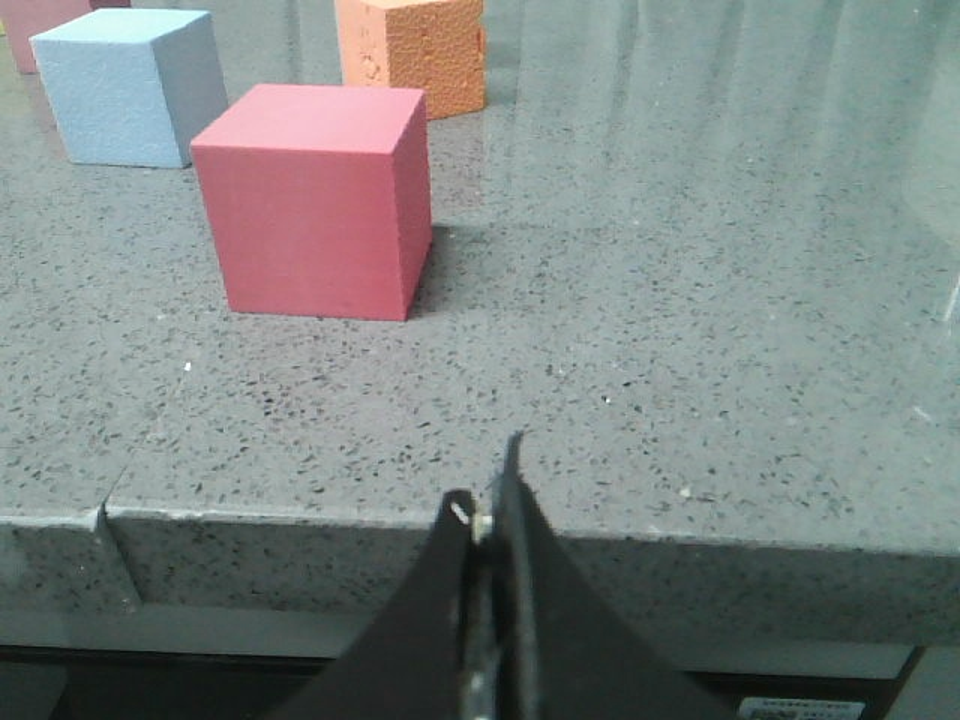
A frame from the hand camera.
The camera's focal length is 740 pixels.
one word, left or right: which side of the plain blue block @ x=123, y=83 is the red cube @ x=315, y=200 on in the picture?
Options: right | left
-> right
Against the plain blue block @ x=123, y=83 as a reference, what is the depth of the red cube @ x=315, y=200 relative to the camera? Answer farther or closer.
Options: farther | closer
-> closer
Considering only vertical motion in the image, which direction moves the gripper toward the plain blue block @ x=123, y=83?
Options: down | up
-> up
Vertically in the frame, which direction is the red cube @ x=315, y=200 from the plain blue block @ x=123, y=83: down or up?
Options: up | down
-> down
